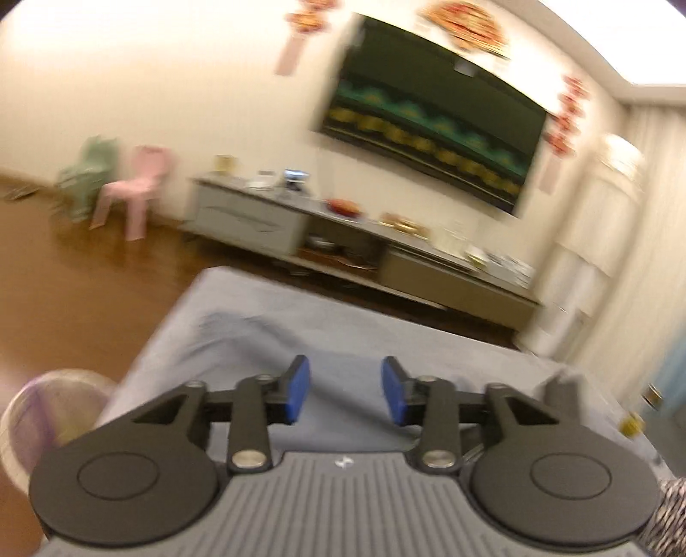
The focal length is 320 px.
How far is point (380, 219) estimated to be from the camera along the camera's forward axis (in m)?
1.874

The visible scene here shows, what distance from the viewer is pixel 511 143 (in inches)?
63.17

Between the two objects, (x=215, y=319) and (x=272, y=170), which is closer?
(x=215, y=319)

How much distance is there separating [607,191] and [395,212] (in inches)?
56.99

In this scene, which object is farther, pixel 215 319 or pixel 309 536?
pixel 215 319

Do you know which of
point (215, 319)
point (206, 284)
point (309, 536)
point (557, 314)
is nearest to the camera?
point (309, 536)

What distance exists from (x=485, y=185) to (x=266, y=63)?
57.61 inches

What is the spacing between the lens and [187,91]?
144.7cm

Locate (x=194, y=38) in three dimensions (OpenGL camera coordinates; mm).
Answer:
(-889, 1485, -1296)

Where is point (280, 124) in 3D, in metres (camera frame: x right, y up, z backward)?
(-0.361, 0.921, -1.599)

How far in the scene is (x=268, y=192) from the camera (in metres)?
1.541

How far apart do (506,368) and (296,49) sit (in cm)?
181.7

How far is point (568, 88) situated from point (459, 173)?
1.177 m

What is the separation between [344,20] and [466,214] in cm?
141.2

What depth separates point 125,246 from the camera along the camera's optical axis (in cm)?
138.8

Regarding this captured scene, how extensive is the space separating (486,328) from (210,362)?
77.40 inches

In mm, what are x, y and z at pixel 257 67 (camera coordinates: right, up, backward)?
(-494, 1250, -1440)

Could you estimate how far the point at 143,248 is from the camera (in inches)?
56.94

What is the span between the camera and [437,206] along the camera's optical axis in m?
1.856

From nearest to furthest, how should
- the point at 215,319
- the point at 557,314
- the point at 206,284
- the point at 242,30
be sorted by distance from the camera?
the point at 215,319
the point at 206,284
the point at 242,30
the point at 557,314

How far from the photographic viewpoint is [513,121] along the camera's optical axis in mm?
1542

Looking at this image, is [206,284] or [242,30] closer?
[206,284]

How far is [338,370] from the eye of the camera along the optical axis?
0.442m
